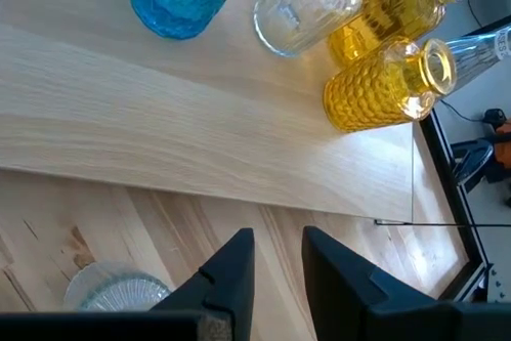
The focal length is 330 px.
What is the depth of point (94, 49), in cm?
22.4
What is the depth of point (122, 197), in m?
0.27
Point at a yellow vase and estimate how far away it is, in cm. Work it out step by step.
Location: (381, 93)
Edge pixels: (382, 48), (397, 123)
Size in pixels = sqrt((397 - 382)^2 + (123 - 48)^2) = 76 px
Actual size ≈ 6.1 cm
Distance = focal length * actual size / size in pixels = 330 * 6.1 / 76 = 26.5 cm
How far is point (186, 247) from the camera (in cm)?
29.1
